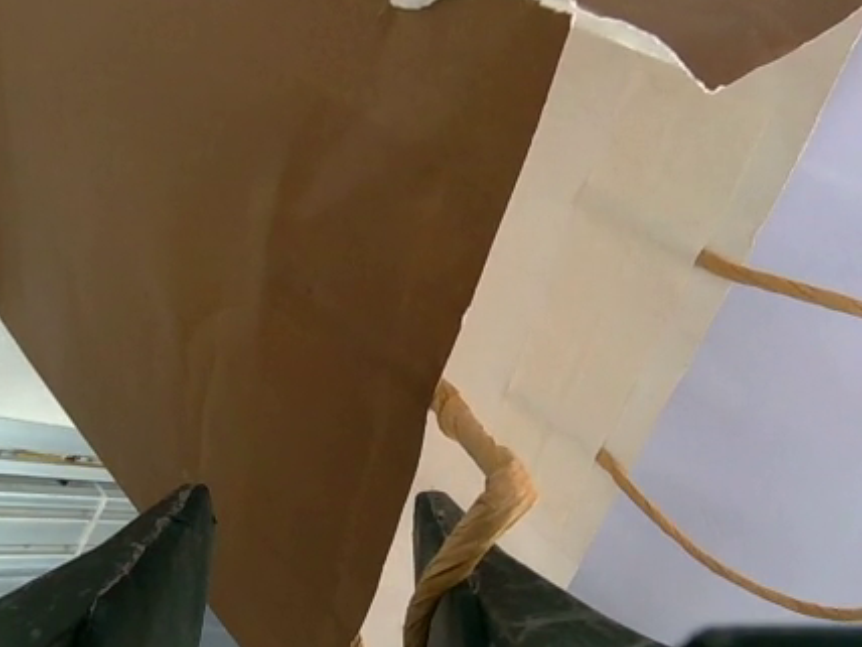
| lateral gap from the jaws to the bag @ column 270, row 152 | left 0.009 m |
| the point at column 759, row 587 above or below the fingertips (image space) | below |
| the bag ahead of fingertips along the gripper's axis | 0.063 m |
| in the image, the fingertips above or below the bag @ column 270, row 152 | below |
